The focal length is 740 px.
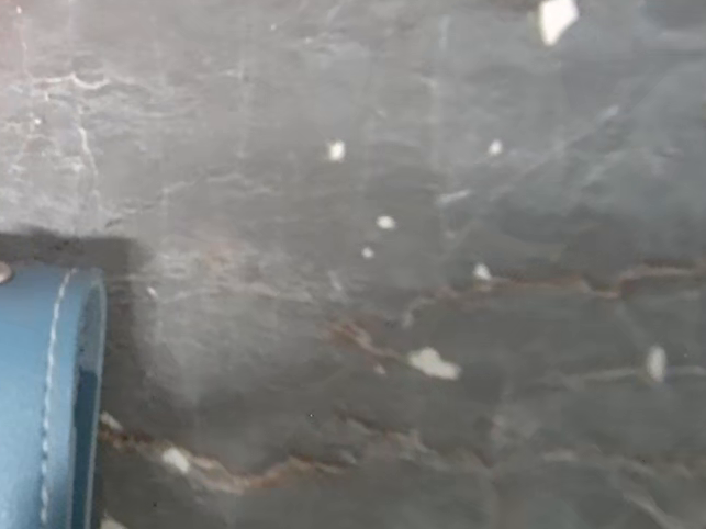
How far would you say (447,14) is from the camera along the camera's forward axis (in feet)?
0.38

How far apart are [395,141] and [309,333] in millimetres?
29

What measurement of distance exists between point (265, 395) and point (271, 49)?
5.0cm

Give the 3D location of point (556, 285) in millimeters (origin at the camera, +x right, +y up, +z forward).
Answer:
(25, -2, 120)

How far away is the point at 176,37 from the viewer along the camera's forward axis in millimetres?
113

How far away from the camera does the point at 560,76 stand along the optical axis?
0.12 meters

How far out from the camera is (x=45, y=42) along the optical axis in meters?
0.11

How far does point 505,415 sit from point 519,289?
1.7 cm

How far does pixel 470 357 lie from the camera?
120 mm

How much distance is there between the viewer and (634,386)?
0.12 metres

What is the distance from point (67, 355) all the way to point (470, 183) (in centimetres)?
6.2

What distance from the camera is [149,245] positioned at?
0.12 m

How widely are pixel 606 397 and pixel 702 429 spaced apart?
0.44 inches

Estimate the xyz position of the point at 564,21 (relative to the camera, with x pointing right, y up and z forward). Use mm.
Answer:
(27, 32, 118)

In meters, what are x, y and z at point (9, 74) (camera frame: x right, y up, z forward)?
(-0.055, 0.030, 0.112)

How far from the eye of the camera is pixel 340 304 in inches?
4.66

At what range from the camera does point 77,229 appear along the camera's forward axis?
0.375ft

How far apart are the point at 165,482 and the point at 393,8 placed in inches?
3.00
